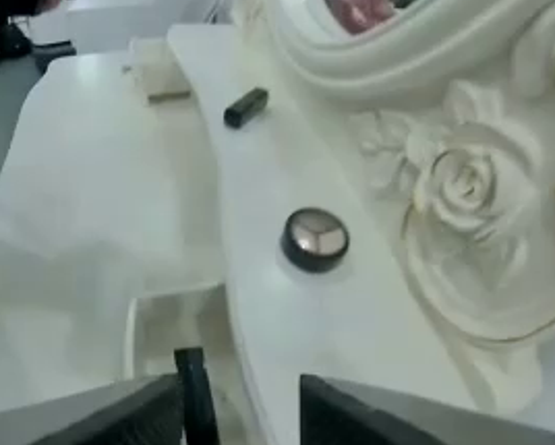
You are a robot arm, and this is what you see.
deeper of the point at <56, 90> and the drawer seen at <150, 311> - the point at <56, 90>
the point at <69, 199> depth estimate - 0.32 m
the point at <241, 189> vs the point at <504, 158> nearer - the point at <504, 158>
